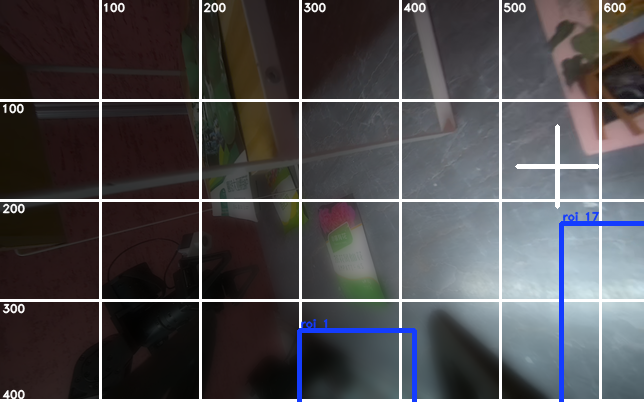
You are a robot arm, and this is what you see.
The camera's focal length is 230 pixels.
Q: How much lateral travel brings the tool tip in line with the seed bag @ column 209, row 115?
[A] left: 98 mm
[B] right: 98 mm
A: A
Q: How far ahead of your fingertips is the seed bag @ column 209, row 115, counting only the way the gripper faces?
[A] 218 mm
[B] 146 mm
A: B
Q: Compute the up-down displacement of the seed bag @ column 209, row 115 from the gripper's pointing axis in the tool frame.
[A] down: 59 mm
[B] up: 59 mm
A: B
